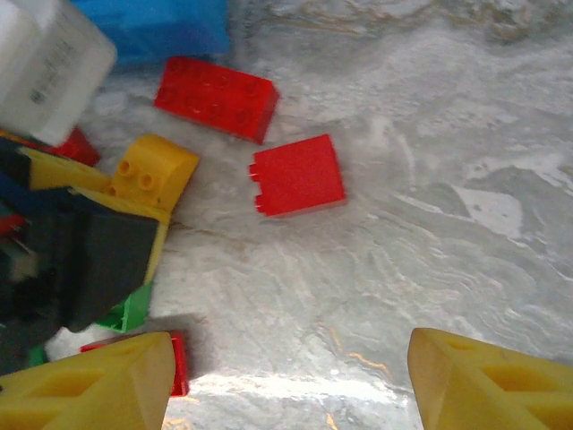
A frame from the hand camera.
Operator: How far does the spot at pixel (93,244) lie from the point of view of this shot?
Robot: Roughly 5.1 inches.
Operator: How long would a straight line from the spot at pixel (239,168) to the spot at pixel (212,291) be?
Robot: Roughly 2.9 inches.
Operator: How far away does the spot at pixel (521,133) sit from the point where this was shot?
Robot: Roughly 6.8 inches.
Operator: Camera-to-spot at pixel (239,168) range?
Robot: Roughly 8.0 inches.
